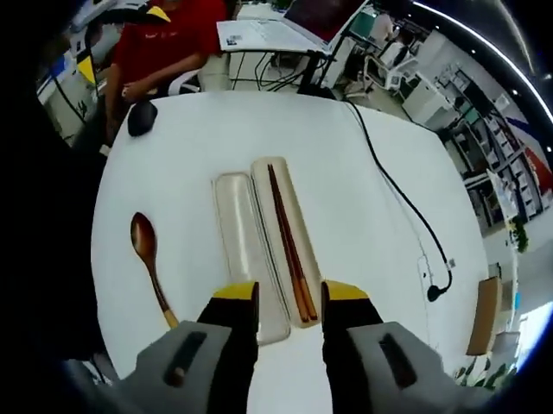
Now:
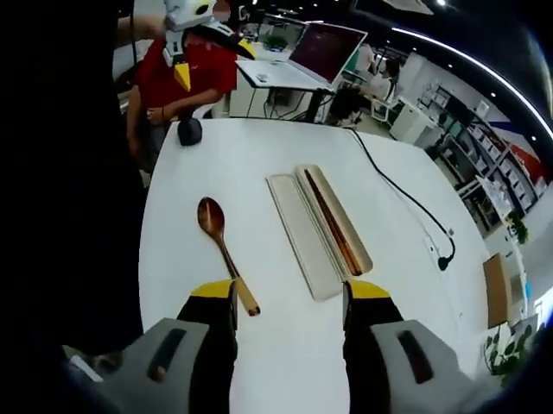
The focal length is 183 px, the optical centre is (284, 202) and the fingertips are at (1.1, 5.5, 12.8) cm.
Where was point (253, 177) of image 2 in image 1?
[199, 177]
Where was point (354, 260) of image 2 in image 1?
[309, 302]
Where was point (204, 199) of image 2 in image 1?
[136, 215]
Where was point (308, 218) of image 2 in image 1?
[258, 239]
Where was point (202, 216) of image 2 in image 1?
[134, 236]
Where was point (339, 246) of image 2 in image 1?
[292, 281]
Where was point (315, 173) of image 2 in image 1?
[281, 171]
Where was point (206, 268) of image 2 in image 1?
[139, 298]
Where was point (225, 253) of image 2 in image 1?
[155, 283]
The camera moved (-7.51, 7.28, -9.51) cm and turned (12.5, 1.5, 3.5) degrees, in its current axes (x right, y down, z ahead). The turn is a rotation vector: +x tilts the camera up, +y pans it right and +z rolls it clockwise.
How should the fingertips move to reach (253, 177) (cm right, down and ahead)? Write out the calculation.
In image 1: (199, 177)
Lens distortion: too large to triangulate
Estimated depth ~ 34.3 cm
Right of the camera ~ -6.0 cm
Down from the camera ~ -4.8 cm
Offset = (right, down, depth) - fingertips = (-6.0, -4.8, 34.3) - (1.1, 5.5, 12.8) = (-7.1, -10.3, 21.5) cm
If I closed now, would that point be between the fingertips? no
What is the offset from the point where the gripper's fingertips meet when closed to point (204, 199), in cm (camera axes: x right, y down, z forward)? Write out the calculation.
In image 1: (136, 215)
Lens distortion: too large to triangulate
Estimated depth ~ 26.3 cm
Right of the camera ~ -12.4 cm
Down from the camera ~ -0.4 cm
Offset = (right, down, depth) - fingertips = (-12.4, -0.4, 26.3) - (1.1, 5.5, 12.8) = (-13.5, -5.9, 13.5) cm
If I closed now, would that point be between the fingertips? no
